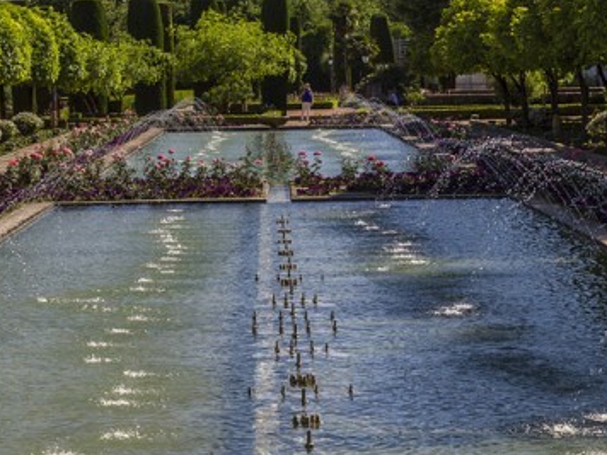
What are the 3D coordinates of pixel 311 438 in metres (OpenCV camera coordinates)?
(0.05, 1.40, 9.88)

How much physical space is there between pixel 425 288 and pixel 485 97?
204ft

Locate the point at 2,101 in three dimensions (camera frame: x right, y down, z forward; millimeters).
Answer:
(-13704, -5740, 68240)

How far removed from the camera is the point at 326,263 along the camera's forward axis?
60.9 feet

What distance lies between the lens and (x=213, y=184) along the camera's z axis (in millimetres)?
27773

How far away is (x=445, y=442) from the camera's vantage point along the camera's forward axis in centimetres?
975

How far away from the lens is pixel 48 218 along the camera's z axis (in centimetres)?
2541

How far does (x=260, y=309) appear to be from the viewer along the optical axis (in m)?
15.2

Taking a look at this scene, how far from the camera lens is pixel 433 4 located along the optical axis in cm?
7749

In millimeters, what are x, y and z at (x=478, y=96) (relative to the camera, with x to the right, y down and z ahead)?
(9185, -6892, 79176)

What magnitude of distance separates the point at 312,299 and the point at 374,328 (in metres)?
1.86

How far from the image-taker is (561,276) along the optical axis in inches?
671

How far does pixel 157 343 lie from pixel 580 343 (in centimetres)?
373

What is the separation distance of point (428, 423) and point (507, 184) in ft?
59.1

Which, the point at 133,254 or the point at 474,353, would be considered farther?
the point at 133,254

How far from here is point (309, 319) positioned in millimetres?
14496

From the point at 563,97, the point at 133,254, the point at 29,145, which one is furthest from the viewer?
the point at 563,97

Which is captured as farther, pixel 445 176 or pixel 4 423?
pixel 445 176

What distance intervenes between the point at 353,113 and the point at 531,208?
4595 cm

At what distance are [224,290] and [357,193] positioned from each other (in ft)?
34.9

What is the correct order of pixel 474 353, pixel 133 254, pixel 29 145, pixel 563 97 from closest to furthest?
pixel 474 353 < pixel 133 254 < pixel 29 145 < pixel 563 97

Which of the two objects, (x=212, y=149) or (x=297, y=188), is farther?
(x=212, y=149)

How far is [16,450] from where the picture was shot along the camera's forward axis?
9.70 meters
